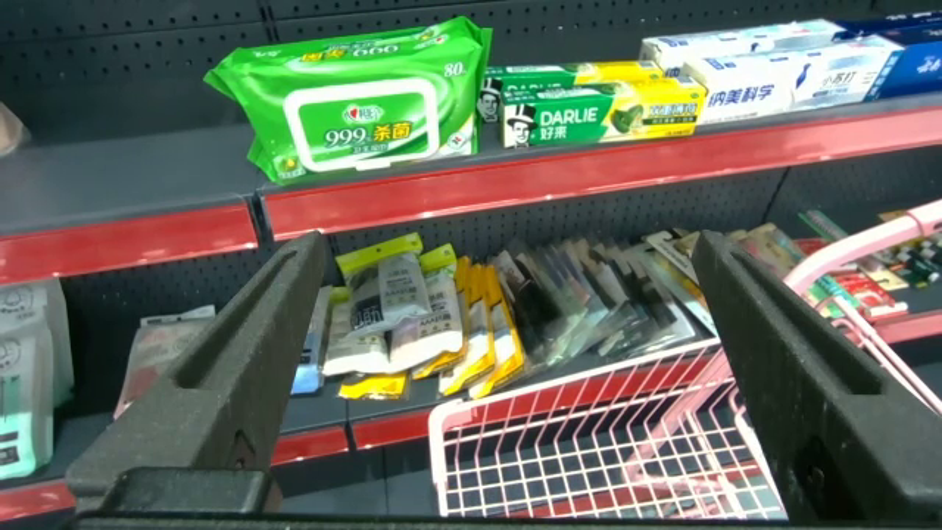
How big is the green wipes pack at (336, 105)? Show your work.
True span ≈ 18.0 cm
Opposite edges: (249, 118), (479, 85)
Span in pixels = √((479 − 249)² + (118 − 85)²) = 232 px
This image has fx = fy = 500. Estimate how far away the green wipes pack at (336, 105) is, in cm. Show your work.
Distance = focal length × true span / span in pixels = 500 × 18.0 / 232 = 38.8 cm
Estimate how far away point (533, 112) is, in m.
0.439
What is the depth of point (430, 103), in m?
0.392
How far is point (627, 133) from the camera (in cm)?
46.5
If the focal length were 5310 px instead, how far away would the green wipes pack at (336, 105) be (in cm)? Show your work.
Distance = focal length × true span / span in pixels = 5310 × 18.0 / 232 = 412.0 cm
